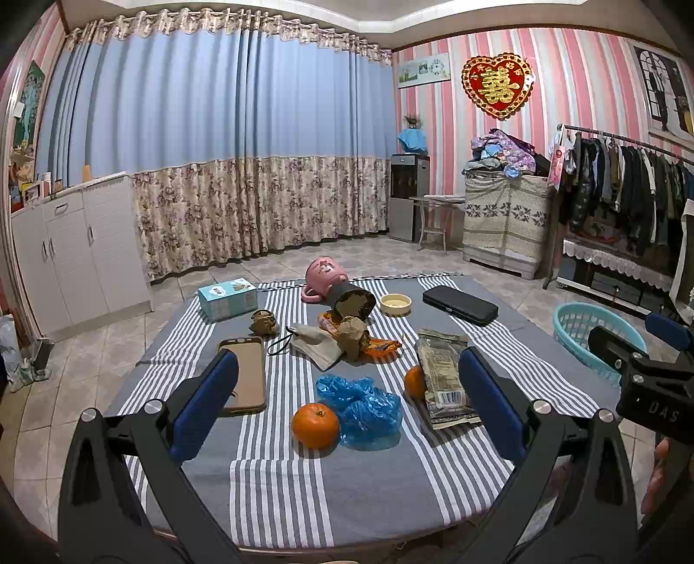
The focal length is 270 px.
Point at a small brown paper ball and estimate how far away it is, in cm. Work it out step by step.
Pixel: (263, 322)
Opposite edges: (250, 318), (279, 330)
Span in the image = √((279 − 250)² + (330 − 318)²) = 31 px
Real span ≈ 5.2 cm
Distance = focal length × real span ÷ span in the image = 270 × 5.2 ÷ 31 = 45.3 cm
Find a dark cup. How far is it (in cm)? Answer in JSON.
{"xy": [351, 302], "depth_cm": 46.9}
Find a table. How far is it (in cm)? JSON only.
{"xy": [369, 477], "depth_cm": 18.9}
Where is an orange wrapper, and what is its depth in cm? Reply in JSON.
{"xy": [382, 345], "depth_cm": 38.3}
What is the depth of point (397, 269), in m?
2.185
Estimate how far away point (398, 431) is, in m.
0.236
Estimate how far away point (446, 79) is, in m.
2.333
